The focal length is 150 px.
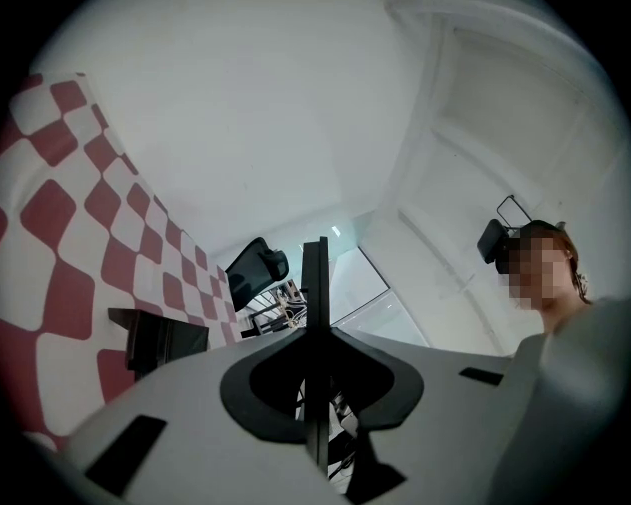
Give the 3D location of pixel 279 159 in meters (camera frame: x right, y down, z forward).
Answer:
(-0.233, -0.604, 0.875)

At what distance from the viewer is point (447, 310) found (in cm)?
166.3

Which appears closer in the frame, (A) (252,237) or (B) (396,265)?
(A) (252,237)

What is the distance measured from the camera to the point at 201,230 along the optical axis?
3.227 ft

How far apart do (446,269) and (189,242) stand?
2779 millimetres

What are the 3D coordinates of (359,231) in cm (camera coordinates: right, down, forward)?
(62.7, -30.1, 209.0)

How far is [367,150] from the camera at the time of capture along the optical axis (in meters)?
1.088

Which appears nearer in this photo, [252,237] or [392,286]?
[252,237]

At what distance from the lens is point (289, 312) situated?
243.1 cm

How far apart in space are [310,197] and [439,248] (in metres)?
1.953

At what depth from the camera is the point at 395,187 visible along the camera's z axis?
177.8cm

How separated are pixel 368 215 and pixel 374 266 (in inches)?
33.43

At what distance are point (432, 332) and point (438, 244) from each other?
1.262 meters

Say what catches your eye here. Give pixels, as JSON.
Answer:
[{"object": "red-and-white checkered cloth", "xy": [67, 226]}]

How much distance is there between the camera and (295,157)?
2.990 feet

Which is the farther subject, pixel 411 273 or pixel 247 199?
pixel 411 273

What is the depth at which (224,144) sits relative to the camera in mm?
647

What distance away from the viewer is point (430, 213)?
5.810 ft
